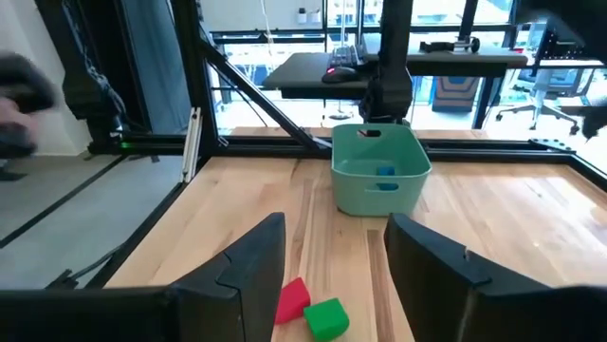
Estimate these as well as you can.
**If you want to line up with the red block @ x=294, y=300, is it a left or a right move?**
left

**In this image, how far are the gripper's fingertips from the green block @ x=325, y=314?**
9.0 in

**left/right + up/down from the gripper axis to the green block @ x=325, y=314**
right: 0.2 in / down: 7.2 in

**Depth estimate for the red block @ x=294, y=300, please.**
12.5 in

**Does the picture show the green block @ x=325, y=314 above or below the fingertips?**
below

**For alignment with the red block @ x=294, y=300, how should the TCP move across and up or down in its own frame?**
left: 1.0 in / down: 7.1 in

